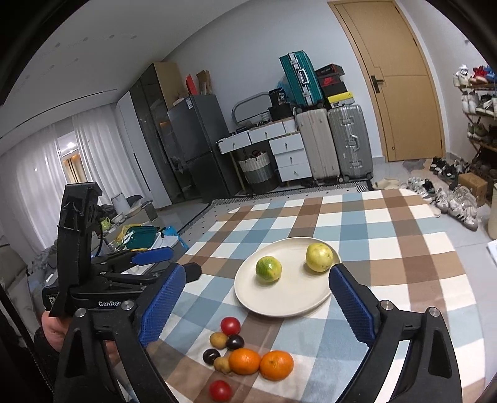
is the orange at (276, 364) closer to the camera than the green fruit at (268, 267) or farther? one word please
closer
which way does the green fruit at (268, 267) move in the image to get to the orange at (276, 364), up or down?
down
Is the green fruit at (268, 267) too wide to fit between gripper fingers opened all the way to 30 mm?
yes
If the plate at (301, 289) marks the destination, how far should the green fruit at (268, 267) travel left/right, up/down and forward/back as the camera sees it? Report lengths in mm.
right by 57 / down by 36 / back by 15
